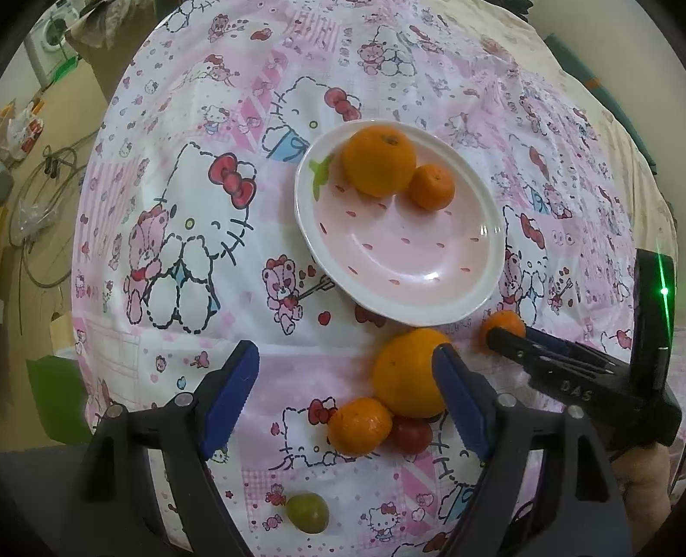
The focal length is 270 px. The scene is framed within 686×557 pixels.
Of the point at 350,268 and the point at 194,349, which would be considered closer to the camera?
the point at 194,349

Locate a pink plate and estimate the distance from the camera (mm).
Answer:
[412,275], 218 mm

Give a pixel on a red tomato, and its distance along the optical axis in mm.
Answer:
[412,435], 161 mm

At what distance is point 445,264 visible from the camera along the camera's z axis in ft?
0.751

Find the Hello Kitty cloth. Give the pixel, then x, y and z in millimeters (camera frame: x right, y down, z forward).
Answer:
(192, 214), at (-103, -43, 158)

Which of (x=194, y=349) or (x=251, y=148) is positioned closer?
(x=194, y=349)

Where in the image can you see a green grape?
(307, 513)

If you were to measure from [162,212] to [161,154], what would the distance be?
62mm

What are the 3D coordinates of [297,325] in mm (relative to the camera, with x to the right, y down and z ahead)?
(-31, 32, 179)

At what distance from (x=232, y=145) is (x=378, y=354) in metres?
0.200

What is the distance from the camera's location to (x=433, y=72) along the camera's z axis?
315mm

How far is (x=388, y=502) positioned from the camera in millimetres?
148

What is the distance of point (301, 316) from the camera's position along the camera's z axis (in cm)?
18.2

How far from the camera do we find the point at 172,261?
149 millimetres

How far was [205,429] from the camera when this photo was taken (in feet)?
0.197

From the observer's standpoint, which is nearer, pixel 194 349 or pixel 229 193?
pixel 194 349

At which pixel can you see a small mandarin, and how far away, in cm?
(430, 186), 21.5 cm

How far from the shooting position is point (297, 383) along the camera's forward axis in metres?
0.168

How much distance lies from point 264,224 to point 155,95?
0.220 meters

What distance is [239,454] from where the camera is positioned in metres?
0.137

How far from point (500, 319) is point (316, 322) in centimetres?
15.8

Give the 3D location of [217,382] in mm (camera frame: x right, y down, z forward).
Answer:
(-43, 36, 80)
